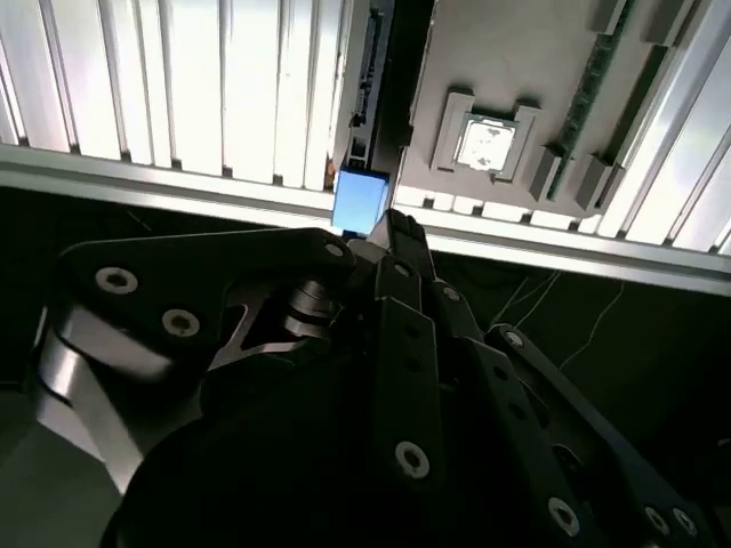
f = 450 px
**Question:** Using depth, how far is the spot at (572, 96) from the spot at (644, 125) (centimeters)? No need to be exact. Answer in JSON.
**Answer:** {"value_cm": 6}

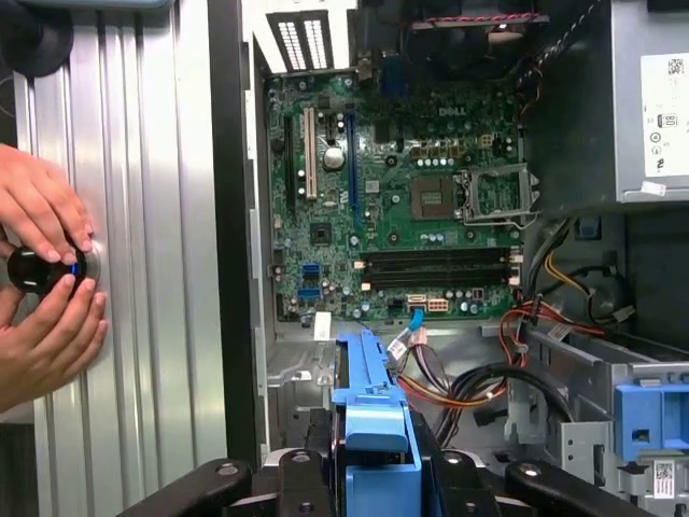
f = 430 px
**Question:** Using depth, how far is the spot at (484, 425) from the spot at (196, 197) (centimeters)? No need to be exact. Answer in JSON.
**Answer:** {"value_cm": 38}

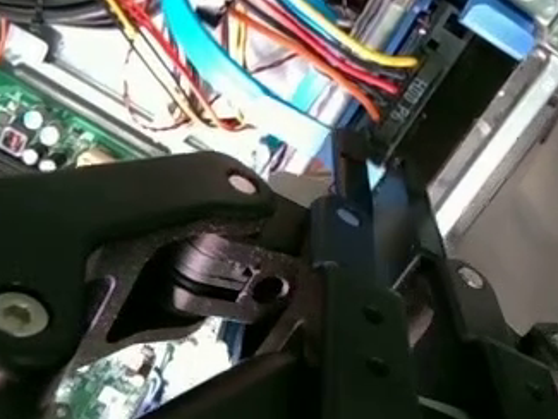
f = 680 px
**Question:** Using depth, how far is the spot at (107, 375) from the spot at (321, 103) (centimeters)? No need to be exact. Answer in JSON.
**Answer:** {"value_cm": 24}

